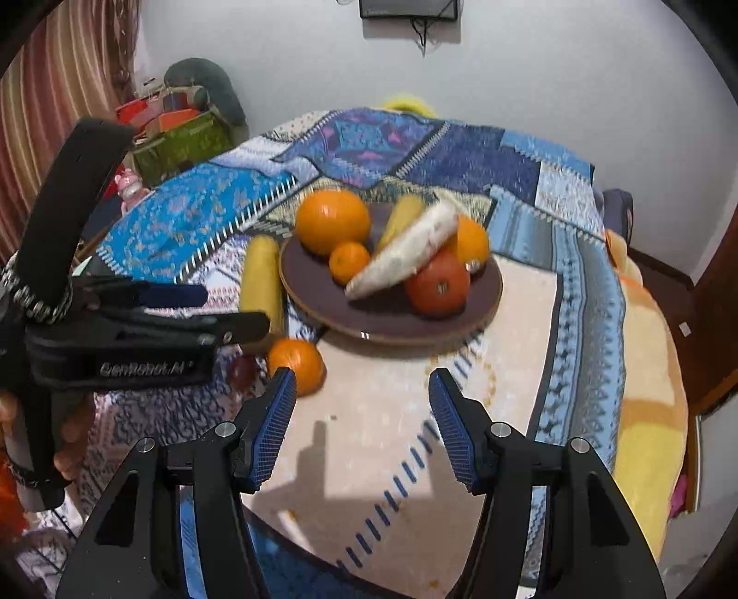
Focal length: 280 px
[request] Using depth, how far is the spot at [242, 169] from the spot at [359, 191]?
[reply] approx. 19.7 centimetres
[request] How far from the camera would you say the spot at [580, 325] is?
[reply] approx. 19.7 centimetres
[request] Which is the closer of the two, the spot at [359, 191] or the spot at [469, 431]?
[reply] the spot at [469, 431]
